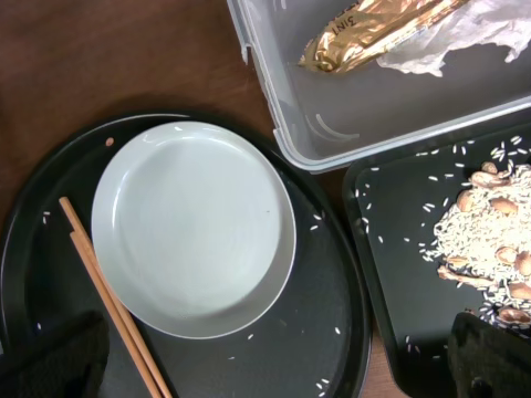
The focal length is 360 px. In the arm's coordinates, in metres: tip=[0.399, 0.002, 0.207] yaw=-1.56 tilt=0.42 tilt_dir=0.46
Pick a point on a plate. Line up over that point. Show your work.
Plate: at (193, 222)
Where the gripper would land: (325, 227)
Error right in the image: about -0.118 m
Error up in the image: about 0.000 m
Image right, in the arm's axes = (cos(yaw), sin(yaw)) = (cos(-1.56), sin(-1.56)) = (0.011, -1.000)
Image up, in the arm's axes = (-sin(yaw), cos(yaw)) = (1.000, 0.011)
Move = error right * image right + error up * image up = -0.118 * (0.011, -1.000) + 0.000 * (1.000, 0.011) = (-0.001, 0.118) m
New position = tip + move = (0.399, 0.002) + (-0.001, 0.118) = (0.398, 0.120) m
Distance to move = sqrt((-0.001)^2 + 0.118^2) = 0.118 m
Already lined up (within 0.02 m)? 0.118 >= 0.02, so no
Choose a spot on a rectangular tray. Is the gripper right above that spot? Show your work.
Rectangular tray: at (352, 115)
Where the gripper would land: (325, 227)
Error right in the image: about 0.020 m
Error up in the image: about 0.092 m
Image right, in the arm's axes = (cos(yaw), sin(yaw)) = (cos(-1.56), sin(-1.56)) = (0.011, -1.000)
Image up, in the arm's axes = (-sin(yaw), cos(yaw)) = (1.000, 0.011)
Move = error right * image right + error up * image up = 0.020 * (0.011, -1.000) + 0.092 * (1.000, 0.011) = (0.092, -0.019) m
New position = tip + move = (0.399, 0.002) + (0.092, -0.019) = (0.491, -0.017) m
Distance to move = sqrt(0.092^2 + (-0.019)^2) = 0.094 m
Lined up (within 0.02 m)? 0.094 >= 0.02, so no
